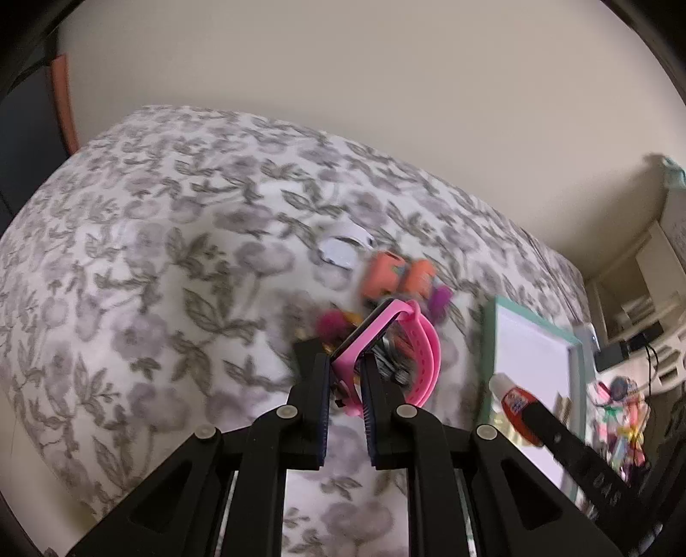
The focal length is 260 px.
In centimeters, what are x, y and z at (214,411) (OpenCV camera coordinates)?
(-11.2, 10.2, 19.6)

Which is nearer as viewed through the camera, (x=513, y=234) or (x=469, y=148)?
(x=469, y=148)

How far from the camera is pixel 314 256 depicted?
11.75 inches

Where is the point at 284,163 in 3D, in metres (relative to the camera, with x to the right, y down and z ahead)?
(-0.090, -0.208, 0.375)

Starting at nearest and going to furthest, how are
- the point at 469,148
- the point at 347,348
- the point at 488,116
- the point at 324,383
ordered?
the point at 324,383 → the point at 347,348 → the point at 488,116 → the point at 469,148

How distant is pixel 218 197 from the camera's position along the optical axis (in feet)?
1.029

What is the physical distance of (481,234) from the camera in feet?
1.309

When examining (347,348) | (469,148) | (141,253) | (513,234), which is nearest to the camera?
(347,348)

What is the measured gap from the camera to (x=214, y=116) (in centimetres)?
43.0

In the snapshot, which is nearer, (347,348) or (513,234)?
(347,348)

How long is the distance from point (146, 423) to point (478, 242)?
0.498 metres

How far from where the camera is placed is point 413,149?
1.448ft

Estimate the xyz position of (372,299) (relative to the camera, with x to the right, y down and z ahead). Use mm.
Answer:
(32, 5, 270)

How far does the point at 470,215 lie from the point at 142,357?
522 mm

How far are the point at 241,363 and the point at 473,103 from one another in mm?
524

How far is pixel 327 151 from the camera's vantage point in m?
0.414

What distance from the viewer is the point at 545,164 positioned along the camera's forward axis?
351 millimetres

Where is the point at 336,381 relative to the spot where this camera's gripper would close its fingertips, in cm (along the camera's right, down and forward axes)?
(-0.2, 0.5, -1.3)

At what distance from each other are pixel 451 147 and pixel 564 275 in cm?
37.0

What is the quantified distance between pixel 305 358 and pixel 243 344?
7.1 centimetres

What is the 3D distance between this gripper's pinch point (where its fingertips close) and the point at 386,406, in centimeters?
5.2

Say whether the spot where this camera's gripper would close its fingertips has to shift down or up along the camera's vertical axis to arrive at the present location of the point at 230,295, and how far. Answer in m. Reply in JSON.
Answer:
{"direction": "up", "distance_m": 0.034}

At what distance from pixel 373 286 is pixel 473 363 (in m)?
0.151

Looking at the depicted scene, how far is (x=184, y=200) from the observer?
299mm

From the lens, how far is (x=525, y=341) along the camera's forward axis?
0.307 meters

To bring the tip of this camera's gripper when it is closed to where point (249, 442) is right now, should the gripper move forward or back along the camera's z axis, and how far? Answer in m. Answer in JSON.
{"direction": "back", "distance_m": 0.069}

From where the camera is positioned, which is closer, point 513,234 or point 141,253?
point 141,253
